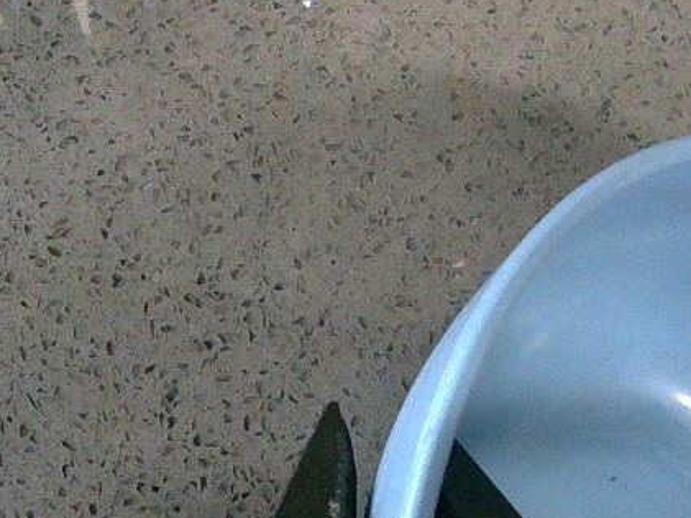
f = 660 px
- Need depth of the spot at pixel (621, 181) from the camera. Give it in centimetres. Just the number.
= 8.9
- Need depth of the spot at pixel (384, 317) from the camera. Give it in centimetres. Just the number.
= 14.7
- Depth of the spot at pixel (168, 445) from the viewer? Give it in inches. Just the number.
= 5.1
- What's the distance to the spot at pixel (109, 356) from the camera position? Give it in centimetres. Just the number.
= 13.4
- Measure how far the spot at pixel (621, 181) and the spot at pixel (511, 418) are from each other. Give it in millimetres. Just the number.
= 56
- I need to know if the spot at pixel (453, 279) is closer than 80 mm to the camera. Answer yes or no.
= No.
